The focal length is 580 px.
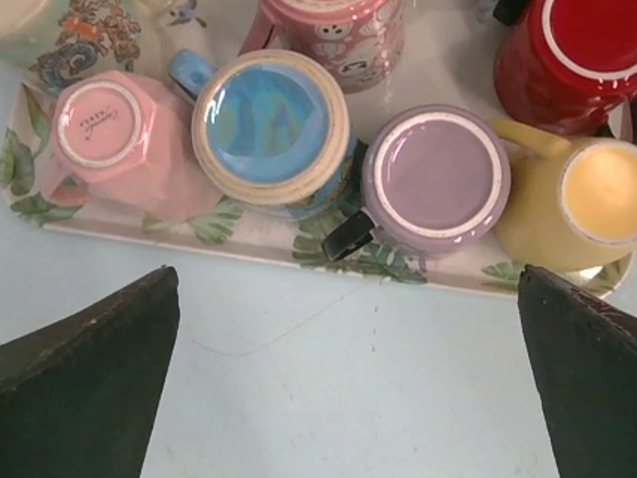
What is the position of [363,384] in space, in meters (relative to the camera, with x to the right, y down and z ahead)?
(0.031, 0.099, 0.399)

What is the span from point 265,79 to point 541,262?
0.188 meters

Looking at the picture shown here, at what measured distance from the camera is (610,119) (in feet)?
1.291

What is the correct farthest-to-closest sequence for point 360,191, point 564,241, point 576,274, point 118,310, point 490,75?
1. point 490,75
2. point 576,274
3. point 360,191
4. point 564,241
5. point 118,310

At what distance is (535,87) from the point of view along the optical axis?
0.342 meters

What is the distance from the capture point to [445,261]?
397 millimetres

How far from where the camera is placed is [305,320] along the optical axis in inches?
16.05

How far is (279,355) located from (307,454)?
0.069m

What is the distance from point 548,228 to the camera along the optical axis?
0.302 m

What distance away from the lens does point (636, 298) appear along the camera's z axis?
15.10 inches

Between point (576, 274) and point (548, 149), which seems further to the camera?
point (576, 274)

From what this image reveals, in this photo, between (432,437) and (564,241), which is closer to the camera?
(564,241)

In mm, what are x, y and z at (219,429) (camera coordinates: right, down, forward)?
(-67, 130, 408)

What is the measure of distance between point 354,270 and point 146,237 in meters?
0.148

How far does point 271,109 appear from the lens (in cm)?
29.9

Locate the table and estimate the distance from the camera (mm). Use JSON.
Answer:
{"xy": [347, 297], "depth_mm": 406}

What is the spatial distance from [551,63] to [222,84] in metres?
0.184

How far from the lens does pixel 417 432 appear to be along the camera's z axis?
1.287 feet
